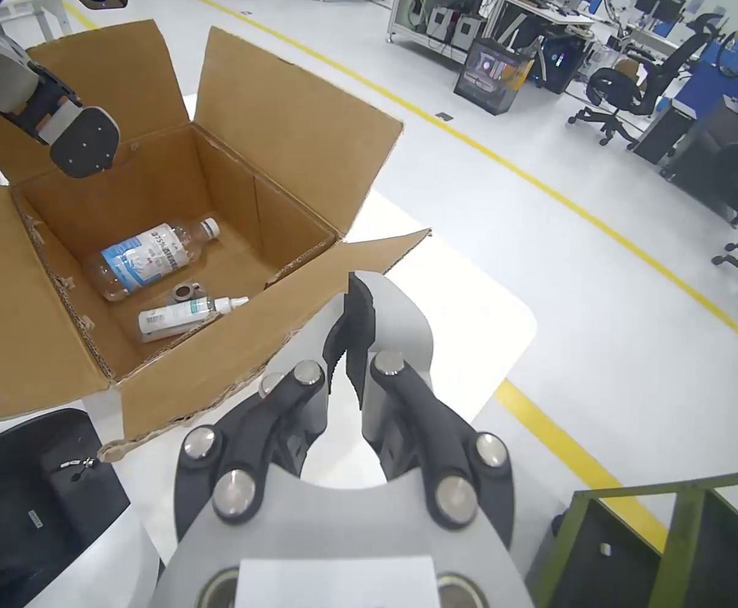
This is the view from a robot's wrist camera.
> How far does the camera sit from the spot at pixel [287, 52]? I need it in m.
Around 2.433 meters.
> Could you estimate how far the spot at pixel [547, 394] is from the camera? I need it in m.
Depth: 1.147 meters.
> Of the spot at pixel [507, 244] and the spot at pixel [136, 316], which one is farther from the camera?
The spot at pixel [507, 244], it's more distant.
> need distance the spot at pixel [597, 505] to the spot at pixel [547, 394]
I need it in m.
roughly 0.393 meters
> how far is the spot at pixel [483, 3] from the spot at pixel [136, 316] in real life
I need it in m.
That's roughly 4.193 meters.
